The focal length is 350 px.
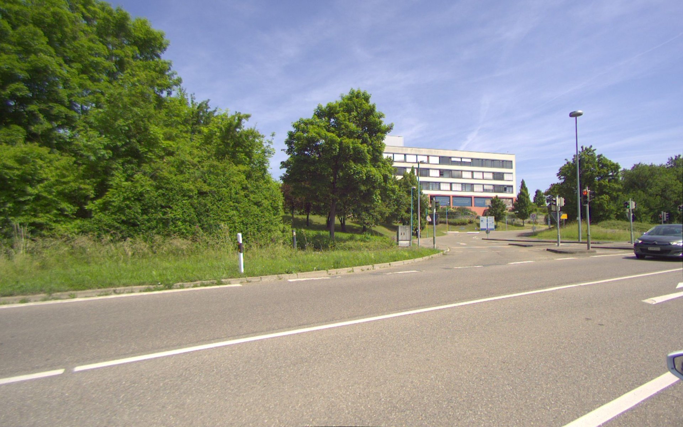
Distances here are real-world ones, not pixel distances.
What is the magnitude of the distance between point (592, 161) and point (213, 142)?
194ft

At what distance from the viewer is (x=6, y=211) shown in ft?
40.1

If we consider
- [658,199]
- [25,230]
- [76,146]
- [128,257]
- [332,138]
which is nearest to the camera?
[128,257]

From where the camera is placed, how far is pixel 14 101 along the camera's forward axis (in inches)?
594

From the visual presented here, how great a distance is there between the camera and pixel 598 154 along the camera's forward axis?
55.2 meters

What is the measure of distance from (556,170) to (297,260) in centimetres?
6161

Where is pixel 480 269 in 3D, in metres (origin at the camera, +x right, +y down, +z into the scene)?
(4.00, 1.52, 10.31)

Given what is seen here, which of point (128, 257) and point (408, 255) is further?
point (408, 255)

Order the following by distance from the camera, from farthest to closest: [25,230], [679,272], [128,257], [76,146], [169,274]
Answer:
[76,146], [25,230], [679,272], [128,257], [169,274]

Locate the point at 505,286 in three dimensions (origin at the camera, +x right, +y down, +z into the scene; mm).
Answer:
(3499, 1476, 7607)

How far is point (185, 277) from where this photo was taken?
313 inches

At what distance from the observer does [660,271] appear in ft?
33.2

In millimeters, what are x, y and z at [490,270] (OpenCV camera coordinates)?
(4210, 1506, 10063)

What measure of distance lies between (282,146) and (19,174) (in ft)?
43.5

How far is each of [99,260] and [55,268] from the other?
0.93 meters

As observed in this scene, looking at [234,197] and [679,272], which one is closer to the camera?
[679,272]

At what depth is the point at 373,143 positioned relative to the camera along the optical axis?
70.1 feet

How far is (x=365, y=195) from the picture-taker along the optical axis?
850 inches

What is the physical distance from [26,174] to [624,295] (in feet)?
58.5

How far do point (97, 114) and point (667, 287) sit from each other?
18.8 meters

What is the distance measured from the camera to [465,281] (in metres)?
8.31

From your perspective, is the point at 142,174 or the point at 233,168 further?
the point at 233,168

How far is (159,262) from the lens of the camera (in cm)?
887
